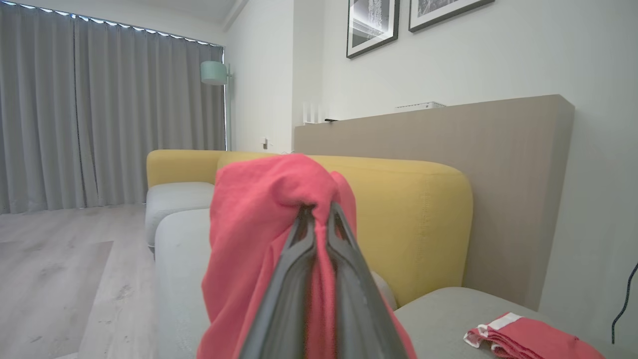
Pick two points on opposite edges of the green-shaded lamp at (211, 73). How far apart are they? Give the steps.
Physical span ≈ 28.9 cm
Endpoints: (200, 73), (227, 73)
Span in the image = 227 - 200 = 27 px
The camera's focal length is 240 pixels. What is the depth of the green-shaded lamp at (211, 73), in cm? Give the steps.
Depth = focal length × physical span / span in the image = 240 × 28.9 / 27 = 256.9 cm
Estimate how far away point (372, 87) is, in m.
1.54
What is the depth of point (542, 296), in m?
0.90
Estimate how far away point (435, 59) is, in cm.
119.9
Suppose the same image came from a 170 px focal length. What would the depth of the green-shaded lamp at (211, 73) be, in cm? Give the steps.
Depth = focal length × physical span / span in the image = 170 × 28.9 / 27 = 182.0 cm
